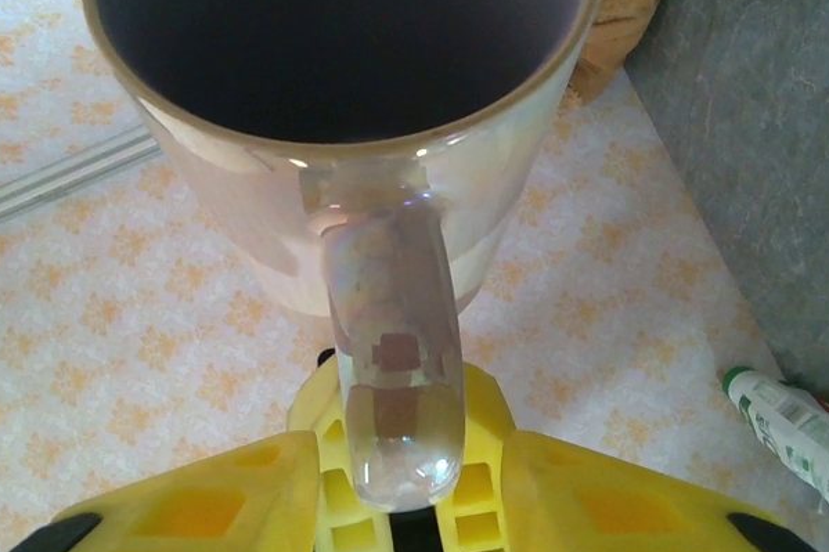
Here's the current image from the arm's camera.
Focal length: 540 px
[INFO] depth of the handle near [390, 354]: 0.08 m
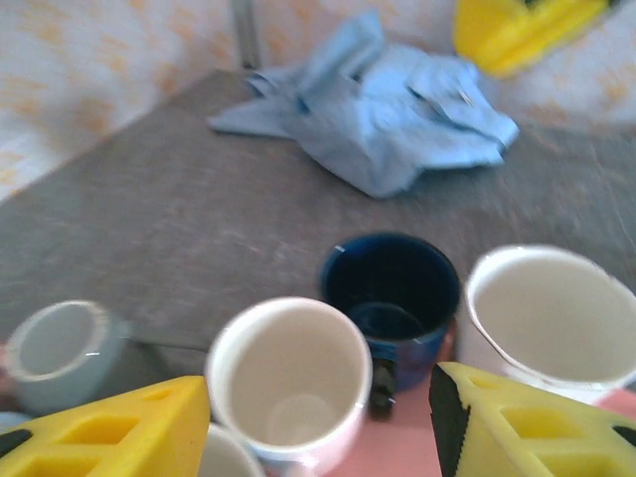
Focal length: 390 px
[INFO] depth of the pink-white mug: 0.26 m
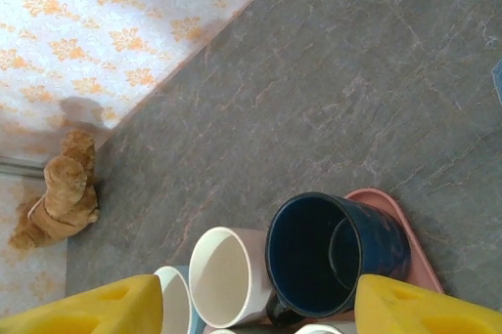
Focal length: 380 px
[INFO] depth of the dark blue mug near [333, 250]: 0.35 m
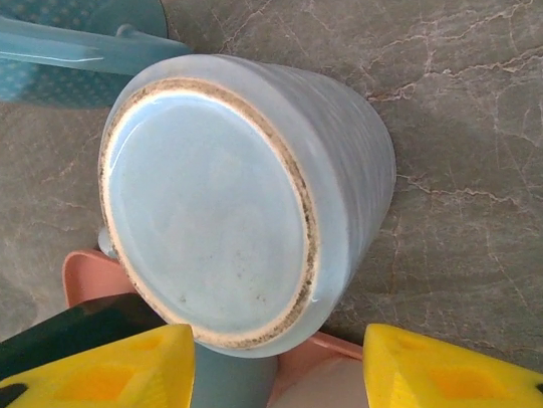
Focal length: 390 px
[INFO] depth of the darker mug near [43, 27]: 0.16 m
